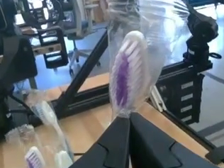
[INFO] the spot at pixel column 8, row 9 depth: 30 centimeters
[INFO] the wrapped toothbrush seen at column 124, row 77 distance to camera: 10 centimeters
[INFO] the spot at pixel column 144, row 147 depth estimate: 8 centimeters
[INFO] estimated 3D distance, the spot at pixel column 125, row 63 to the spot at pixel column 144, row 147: 4 centimeters
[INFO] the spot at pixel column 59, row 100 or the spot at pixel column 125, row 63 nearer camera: The spot at pixel column 125, row 63
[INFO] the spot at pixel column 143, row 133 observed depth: 8 centimeters
